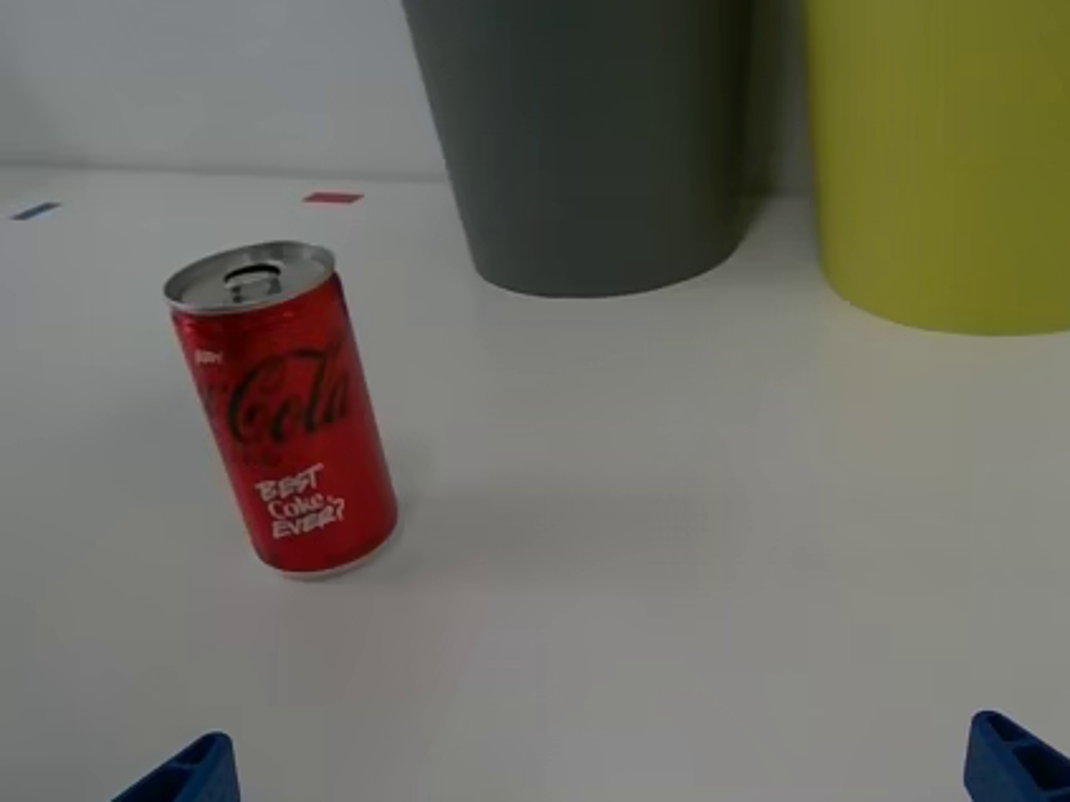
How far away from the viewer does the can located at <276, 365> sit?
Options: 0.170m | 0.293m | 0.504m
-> 0.293m
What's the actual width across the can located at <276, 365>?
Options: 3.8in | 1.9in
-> 1.9in
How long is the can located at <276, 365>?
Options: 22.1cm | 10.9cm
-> 10.9cm
